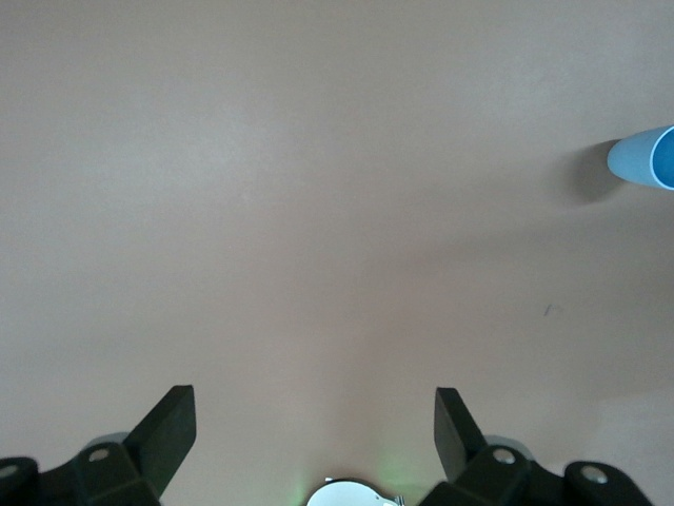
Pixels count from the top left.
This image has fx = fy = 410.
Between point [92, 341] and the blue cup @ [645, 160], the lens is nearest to the blue cup @ [645, 160].
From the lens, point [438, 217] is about 60cm away.
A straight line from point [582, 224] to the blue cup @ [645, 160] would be 13cm long.
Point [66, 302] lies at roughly 65cm from the camera.
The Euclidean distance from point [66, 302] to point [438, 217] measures 60cm.
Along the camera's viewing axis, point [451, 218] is 60cm out.
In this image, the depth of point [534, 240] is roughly 61cm.
